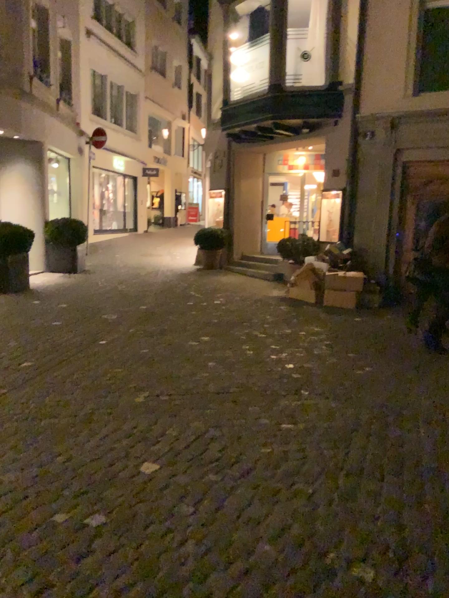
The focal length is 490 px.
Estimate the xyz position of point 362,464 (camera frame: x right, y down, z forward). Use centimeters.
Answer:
(80, 99, 283)

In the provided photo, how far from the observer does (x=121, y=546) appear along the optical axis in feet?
6.71

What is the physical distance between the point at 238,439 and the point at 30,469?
1.21 metres

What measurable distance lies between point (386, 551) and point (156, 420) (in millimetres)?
1691

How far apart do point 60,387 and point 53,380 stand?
19 cm

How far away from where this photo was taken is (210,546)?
2.07m

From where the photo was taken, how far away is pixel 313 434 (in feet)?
10.5

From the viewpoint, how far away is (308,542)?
2125mm

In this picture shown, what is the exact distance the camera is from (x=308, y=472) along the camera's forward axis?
2711mm

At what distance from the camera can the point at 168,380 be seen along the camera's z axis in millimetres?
4129

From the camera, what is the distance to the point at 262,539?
212cm

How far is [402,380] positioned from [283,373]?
1.07 m

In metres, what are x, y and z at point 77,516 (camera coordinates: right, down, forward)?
(-0.67, 1.02, 2.24)

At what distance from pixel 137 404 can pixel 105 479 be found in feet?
3.43

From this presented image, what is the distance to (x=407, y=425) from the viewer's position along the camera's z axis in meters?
3.43

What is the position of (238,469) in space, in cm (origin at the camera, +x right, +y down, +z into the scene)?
(8, 97, 270)

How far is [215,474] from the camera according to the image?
8.68 ft
